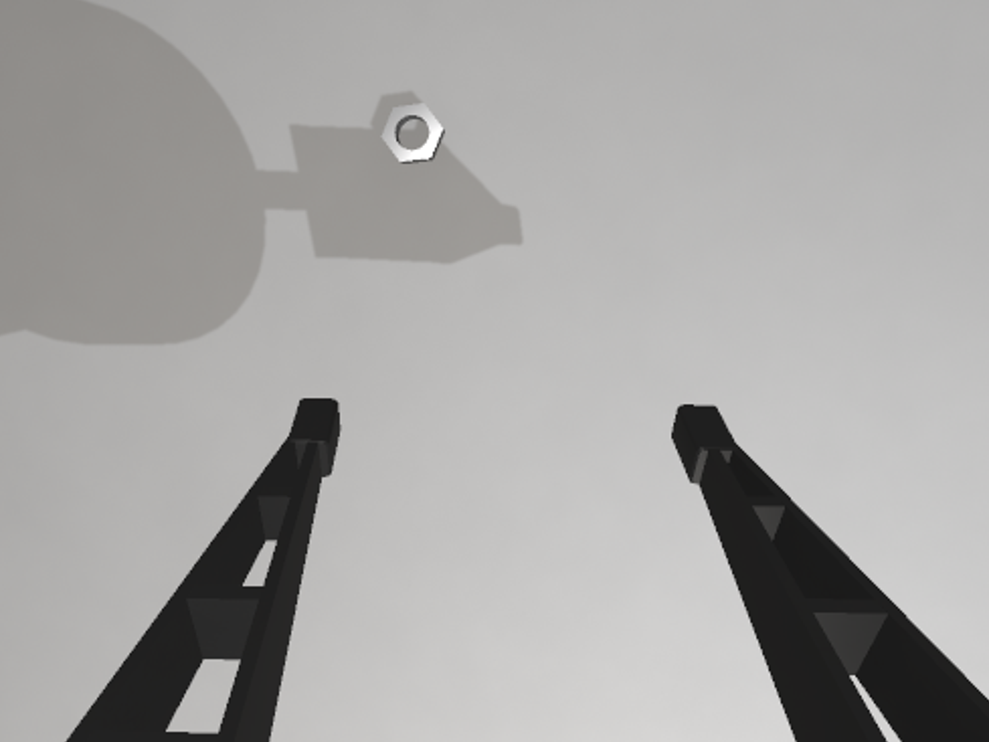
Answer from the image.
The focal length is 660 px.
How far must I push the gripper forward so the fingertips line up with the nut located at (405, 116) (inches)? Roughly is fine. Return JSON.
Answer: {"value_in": 4}
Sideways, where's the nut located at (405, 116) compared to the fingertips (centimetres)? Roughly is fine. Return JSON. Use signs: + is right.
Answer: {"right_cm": -3}
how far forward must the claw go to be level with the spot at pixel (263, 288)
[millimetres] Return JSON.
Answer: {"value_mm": 96}
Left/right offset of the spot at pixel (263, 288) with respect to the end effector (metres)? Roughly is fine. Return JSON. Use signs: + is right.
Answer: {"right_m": -0.08}
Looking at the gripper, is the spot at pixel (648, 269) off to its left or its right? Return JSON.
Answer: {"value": "right"}
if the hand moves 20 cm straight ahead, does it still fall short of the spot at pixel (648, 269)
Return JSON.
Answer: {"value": false}
